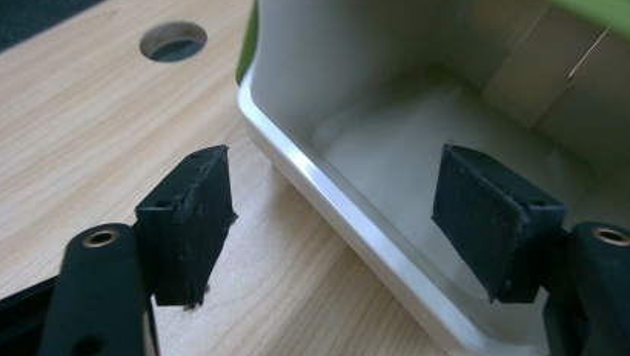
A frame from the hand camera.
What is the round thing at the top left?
A hole in the tabletop
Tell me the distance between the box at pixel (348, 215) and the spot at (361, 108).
4.9 inches
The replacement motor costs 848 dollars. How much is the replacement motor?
848 dollars
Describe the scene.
A black two-fingered gripper reaches over a light wood-grain table. One finger is above the table and the other is over an open, pale grey container with some green on its outside. There is a round hole in the tabletop, and a dark area shows beyond the table's edge.
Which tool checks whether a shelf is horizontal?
A spirit level
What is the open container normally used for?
Holding or storing things
